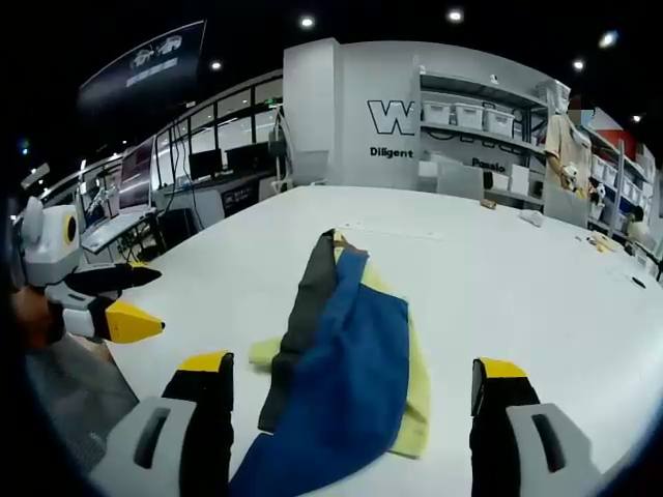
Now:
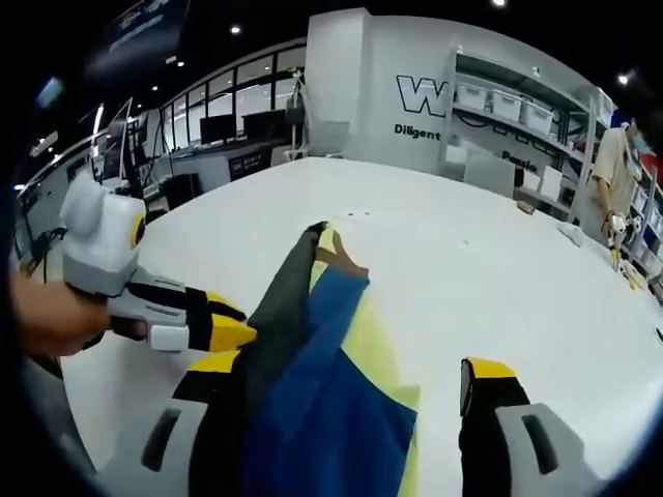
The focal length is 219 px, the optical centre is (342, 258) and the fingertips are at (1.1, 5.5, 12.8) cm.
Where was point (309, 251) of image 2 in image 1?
[328, 245]
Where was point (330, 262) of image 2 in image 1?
[345, 246]
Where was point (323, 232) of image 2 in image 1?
[334, 234]
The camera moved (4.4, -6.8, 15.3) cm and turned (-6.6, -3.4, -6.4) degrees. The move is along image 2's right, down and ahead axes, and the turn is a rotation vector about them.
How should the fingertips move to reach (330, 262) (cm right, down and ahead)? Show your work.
Match in image 1: (345, 246)
Lens distortion: small
With the camera's turn undone = (345, 246) rotated by (6.6, 3.4, 6.4) degrees = (361, 222)
Parallax in y = 222 - 262 = -40 px
Pixels from centre = 222 - 258 = -36 px
Depth = (focal length · move down - pixels from centre · move ahead) / parallax = (219 · (-6.8) - (-36) · 15.3) / (-40) = (-1489.2 - (-550.8)) / (-40) = -938.4 / (-40) = 23.5 cm
Right of the camera = (x - centre x) · depth / focal length = (330 - 342) · 23.5 / 219 = -1.3 cm
Down from the camera = (y - centre y) · depth / focal length = (262 - 258) · 23.5 / 219 = 0.4 cm
Offset = (right, down, depth) - fingertips = (-1.3, 0.4, 23.5) - (1.1, 5.5, 12.8) = (-2.4, -5.1, 10.7) cm
Between the fingers? no
